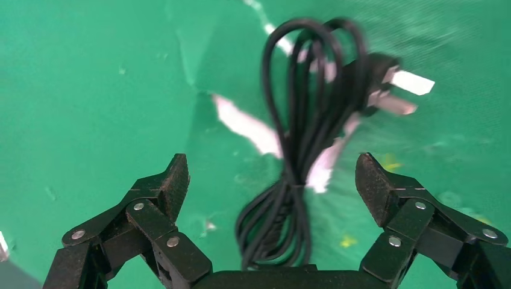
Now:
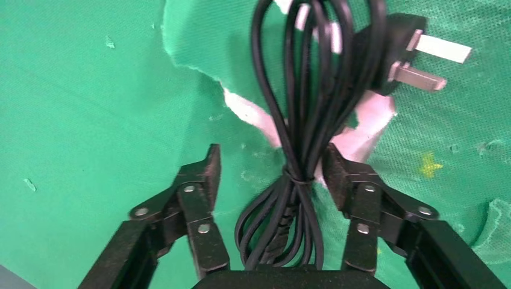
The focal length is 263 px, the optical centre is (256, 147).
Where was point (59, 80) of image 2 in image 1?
[78, 102]
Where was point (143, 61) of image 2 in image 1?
[149, 84]
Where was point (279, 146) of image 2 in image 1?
[266, 153]
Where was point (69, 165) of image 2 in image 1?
[86, 175]
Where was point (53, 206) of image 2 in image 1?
[71, 212]
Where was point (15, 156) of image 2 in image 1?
[39, 168]
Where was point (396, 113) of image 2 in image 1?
[357, 122]
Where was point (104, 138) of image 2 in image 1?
[117, 149]
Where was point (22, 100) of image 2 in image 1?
[46, 119]
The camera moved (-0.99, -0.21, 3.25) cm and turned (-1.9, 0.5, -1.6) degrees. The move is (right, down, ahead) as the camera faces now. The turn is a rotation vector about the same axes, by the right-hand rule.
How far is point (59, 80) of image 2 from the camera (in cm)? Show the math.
Match in image 1: (78, 102)
Lens distortion: small
Without the rotation = (78, 102) rotated by (1.9, -0.5, 1.6) degrees = (75, 88)
Shift in x = 75 - 59 = 16 px
Pixels from centre = 75 - 256 = -181 px
Depth = (focal length × move right - pixels from centre × move ahead) / shift = (263 × (-0.99) - (-181) × 3.25) / 16 = (-260.37 - (-588.25)) / 16 = 327.88 / 16 = 20.5 cm
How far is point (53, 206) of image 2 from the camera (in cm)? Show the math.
Match in image 1: (71, 212)
Lens distortion: small
Without the rotation = (71, 212) rotated by (1.9, -0.5, 1.6) degrees = (67, 198)
Shift in x = 67 - 53 = 14 px
Pixels from centre = 67 - 256 = -189 px
Depth = (focal length × move right - pixels from centre × move ahead) / shift = (263 × (-0.99) - (-189) × 3.25) / 14 = (-260.37 - (-614.25)) / 14 = 353.88 / 14 = 25.3 cm
